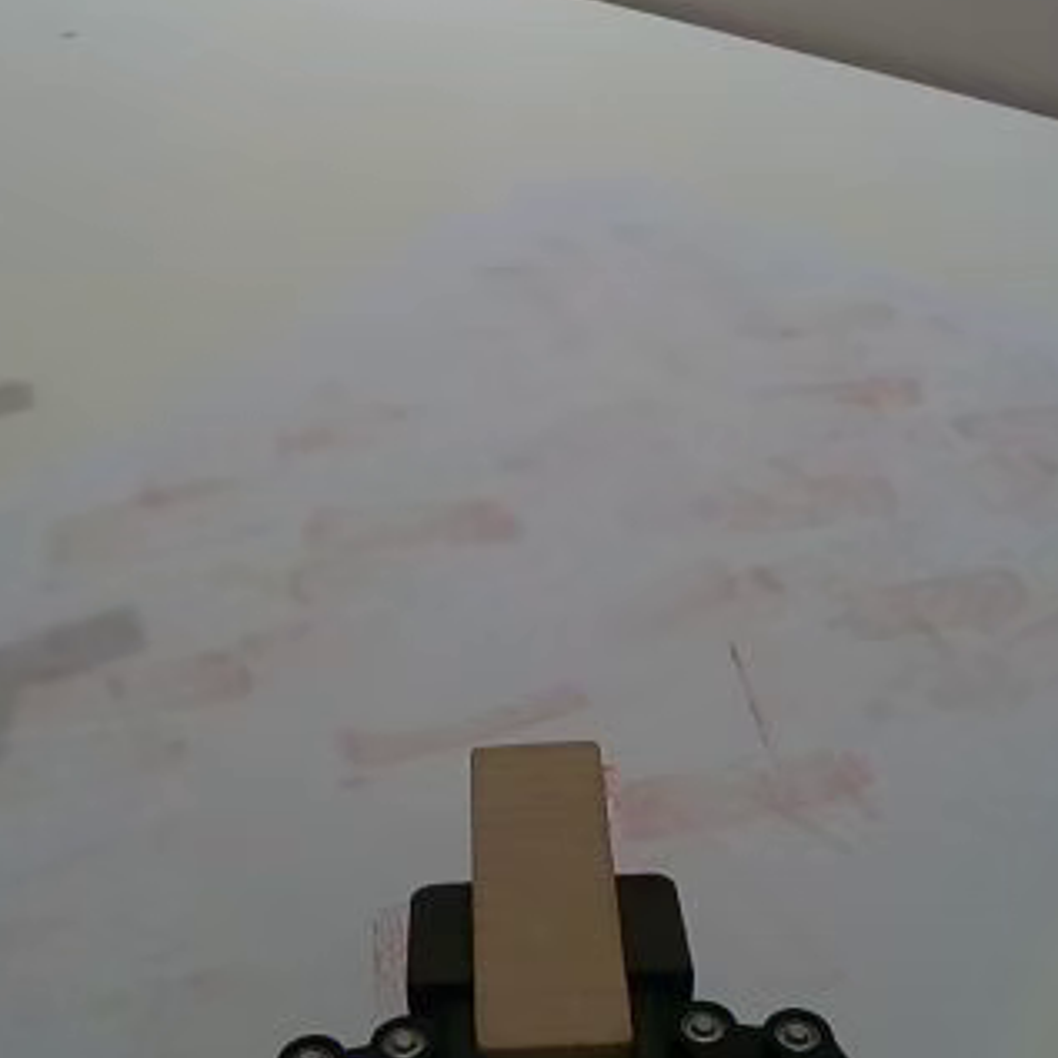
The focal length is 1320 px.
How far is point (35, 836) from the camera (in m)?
0.209
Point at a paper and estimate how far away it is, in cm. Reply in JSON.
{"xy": [642, 478], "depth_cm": 27.8}
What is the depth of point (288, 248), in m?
0.344
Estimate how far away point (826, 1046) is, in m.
0.143
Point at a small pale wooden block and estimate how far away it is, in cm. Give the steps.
Location: (555, 1012)
Opposite edges: (475, 956), (619, 949)
Apparent size = √((619 - 475)² + (956 - 949)²) = 144 px
Physical size ≈ 1.7 cm
Depth = focal length × physical size / apparent size = 1320 × 1.7 / 144 = 15.6 cm
